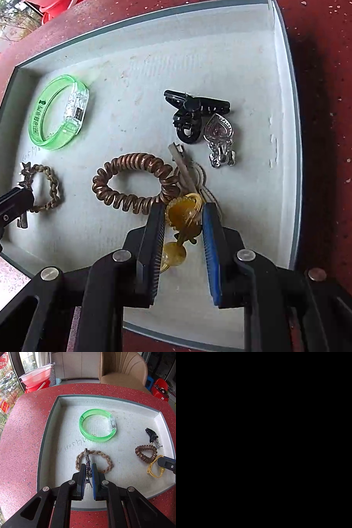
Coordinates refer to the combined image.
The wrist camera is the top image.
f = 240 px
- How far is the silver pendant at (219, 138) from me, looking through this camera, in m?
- 0.144 m, roughly.
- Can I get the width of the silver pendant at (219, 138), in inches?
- Just about 0.6 in.
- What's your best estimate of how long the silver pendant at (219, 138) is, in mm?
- I'd guess 32 mm.
